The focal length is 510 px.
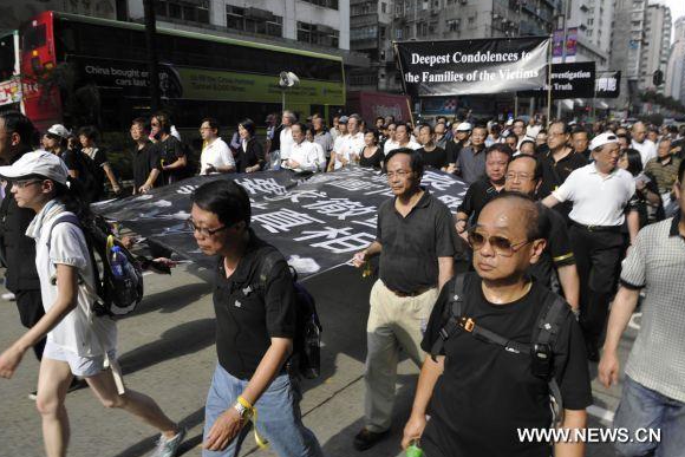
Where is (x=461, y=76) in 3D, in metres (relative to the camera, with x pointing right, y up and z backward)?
(2.02, 2.59, -8.61)

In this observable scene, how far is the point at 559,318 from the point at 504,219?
367 mm

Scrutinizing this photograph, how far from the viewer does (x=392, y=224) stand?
320 cm

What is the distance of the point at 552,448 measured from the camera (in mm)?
1744

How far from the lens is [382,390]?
10.3 ft

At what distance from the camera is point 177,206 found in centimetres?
532

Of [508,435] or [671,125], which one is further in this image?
[671,125]

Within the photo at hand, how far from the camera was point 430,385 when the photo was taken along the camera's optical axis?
2.04 meters

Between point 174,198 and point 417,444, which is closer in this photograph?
point 417,444

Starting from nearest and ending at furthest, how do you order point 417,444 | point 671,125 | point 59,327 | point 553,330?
point 553,330 → point 417,444 → point 59,327 → point 671,125

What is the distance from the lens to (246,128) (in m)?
8.36

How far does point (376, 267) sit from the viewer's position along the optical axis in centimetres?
535

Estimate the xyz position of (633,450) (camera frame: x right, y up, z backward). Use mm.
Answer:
(1319, -1006, -2296)

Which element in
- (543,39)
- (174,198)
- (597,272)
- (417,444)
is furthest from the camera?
(543,39)

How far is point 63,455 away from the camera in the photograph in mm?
2627

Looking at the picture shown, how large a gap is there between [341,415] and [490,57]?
22.3 ft

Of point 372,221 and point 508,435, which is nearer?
point 508,435

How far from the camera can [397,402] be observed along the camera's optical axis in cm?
371

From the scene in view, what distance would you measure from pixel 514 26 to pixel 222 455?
6801cm

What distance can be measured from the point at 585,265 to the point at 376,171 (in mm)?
3093

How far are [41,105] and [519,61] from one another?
1088cm

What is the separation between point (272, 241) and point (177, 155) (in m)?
3.09

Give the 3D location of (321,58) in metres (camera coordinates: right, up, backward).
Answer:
(-0.85, 7.01, -20.93)
